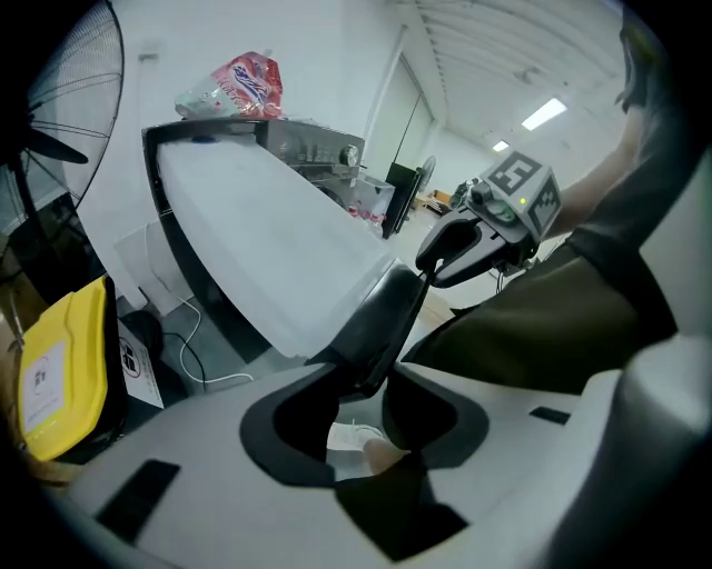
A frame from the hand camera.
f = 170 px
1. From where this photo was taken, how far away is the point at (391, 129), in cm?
215.4
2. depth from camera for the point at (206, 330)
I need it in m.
0.658
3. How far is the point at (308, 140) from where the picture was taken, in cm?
30.4
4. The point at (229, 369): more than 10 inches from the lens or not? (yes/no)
Yes
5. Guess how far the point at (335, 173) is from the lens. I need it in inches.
17.7
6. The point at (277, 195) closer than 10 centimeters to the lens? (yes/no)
No
